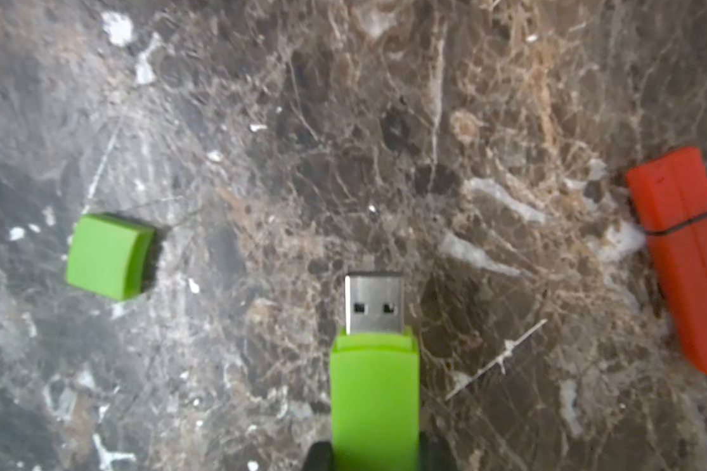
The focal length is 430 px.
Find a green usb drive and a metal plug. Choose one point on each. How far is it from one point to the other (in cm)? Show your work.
Green usb drive: at (375, 389), depth: about 8.7 cm
Metal plug: at (373, 302), depth: about 8.7 cm
Difference across the image: about 1.7 cm
Depth difference = 8.7 - 8.7 = 0.0 cm
Straight-line distance = sqrt(difference across the image^2 + depth difference^2) = sqrt(1.7^2 + 0.0^2) = 1.7 cm
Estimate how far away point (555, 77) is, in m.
0.116
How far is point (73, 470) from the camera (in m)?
0.124
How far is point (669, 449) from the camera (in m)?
0.123
